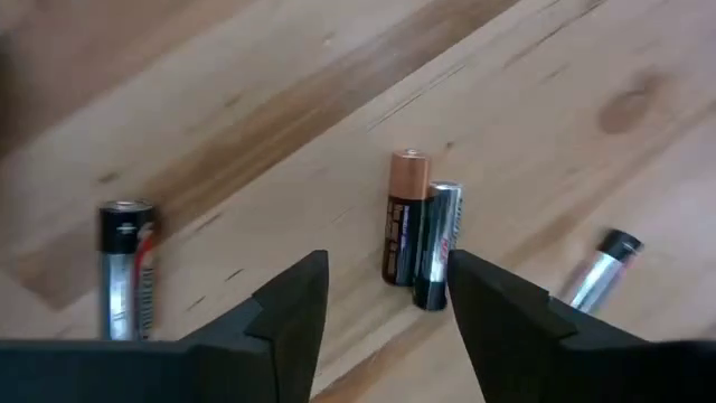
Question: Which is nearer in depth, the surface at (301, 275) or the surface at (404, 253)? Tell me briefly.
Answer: I'd say the surface at (301, 275).

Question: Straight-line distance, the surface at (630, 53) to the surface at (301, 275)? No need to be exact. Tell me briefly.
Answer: Best guess: 16 cm.

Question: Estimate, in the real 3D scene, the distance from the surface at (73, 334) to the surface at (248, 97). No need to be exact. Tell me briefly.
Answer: Estimated: 10 cm.

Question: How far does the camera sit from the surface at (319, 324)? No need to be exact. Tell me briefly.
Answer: 9 cm or so.

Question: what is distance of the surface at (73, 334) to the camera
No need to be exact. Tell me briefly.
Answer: I'd estimate 12 cm.

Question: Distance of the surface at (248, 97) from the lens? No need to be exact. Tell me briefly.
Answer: Around 11 cm.

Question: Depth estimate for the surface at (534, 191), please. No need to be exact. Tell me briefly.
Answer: Roughly 15 cm from the viewpoint.

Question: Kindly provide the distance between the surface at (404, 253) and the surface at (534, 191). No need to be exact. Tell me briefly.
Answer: Somewhere around 7 cm.

